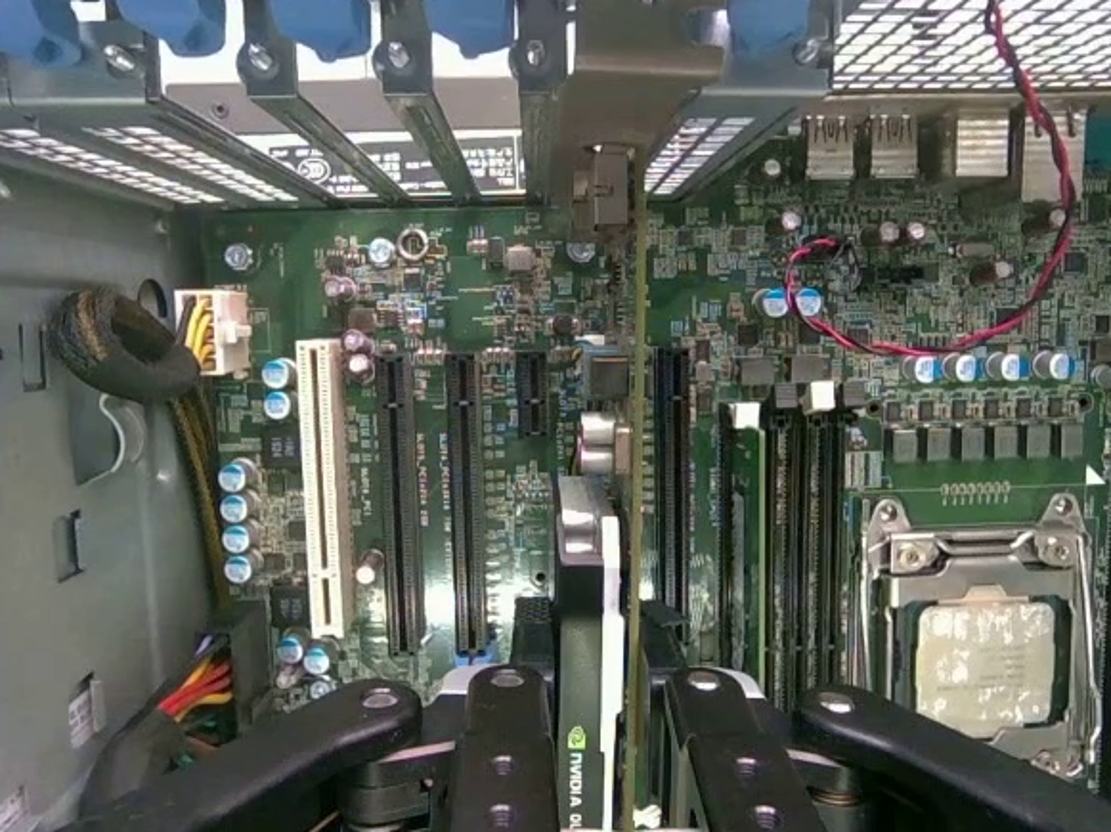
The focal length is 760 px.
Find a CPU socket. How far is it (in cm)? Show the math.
Position in the image: (976, 616)
Edge pixels: (863, 640), (1093, 635)
Apparent size = √((1093 - 863)² + (640 - 635)²) = 230 px
True size ≈ 7.2 cm
Distance from the camera = focal length × true size / apparent size = 760 × 7.2 / 230 = 23.8 cm
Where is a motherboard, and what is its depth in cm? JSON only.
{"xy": [888, 525], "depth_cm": 23.0}
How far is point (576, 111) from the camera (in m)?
0.121
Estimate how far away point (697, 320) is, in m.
0.225
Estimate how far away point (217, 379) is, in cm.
22.1
